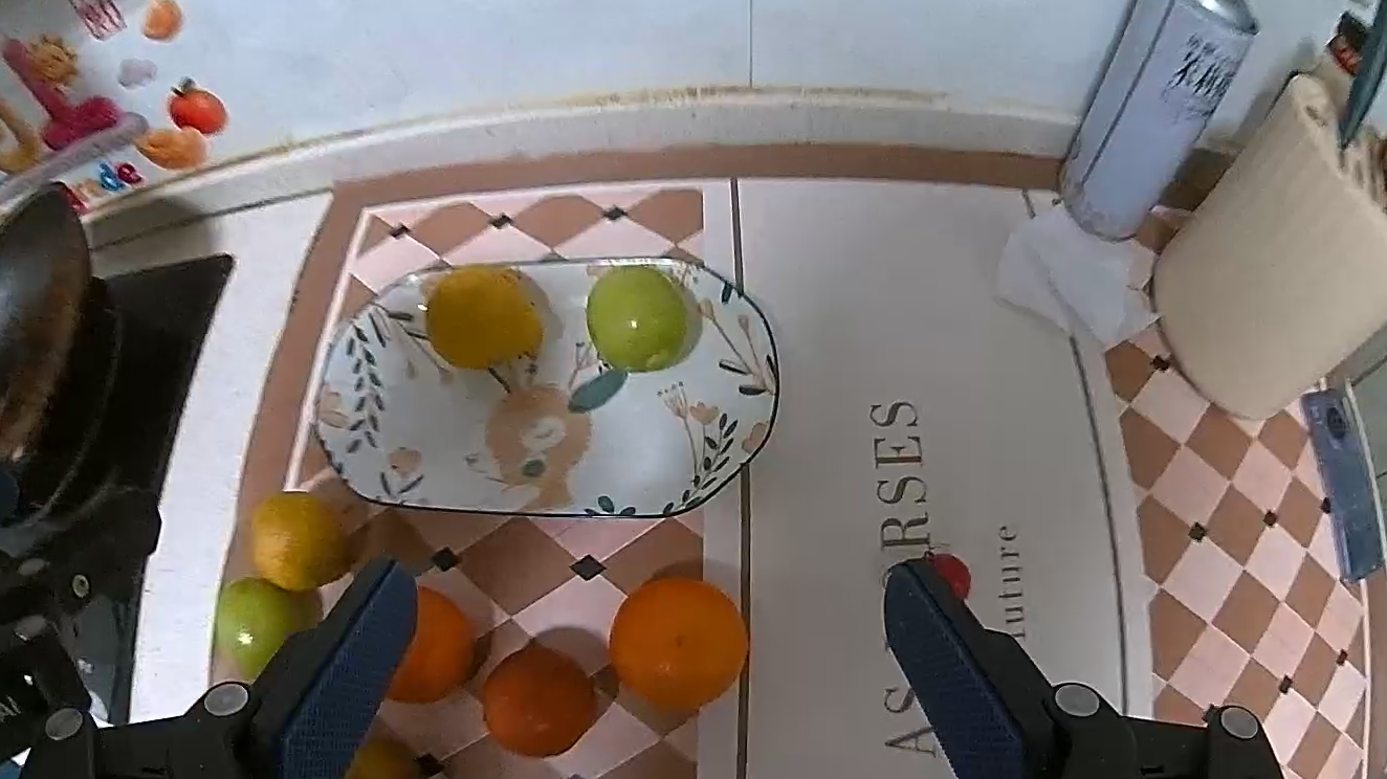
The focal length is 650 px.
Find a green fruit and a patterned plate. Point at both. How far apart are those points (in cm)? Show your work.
Green fruit: at (638, 312), depth ≈ 34.1 cm
Patterned plate: at (550, 435), depth ≈ 36.9 cm
Offset in the image plane ≈ 8.4 cm
Depth offset = 36.9 - 34.1 = 2.8 cm
Total distance = sqrt(offset in the image plane^2 + depth offset^2) = sqrt(8.4^2 + 2.8^2) = 8.9 cm
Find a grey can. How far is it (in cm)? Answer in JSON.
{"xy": [1156, 66], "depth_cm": 26.8}
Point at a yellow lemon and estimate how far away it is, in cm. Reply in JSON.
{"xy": [481, 316], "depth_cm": 34.5}
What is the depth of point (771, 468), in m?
0.35
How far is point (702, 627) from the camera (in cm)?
27.7
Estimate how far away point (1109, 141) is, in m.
0.34
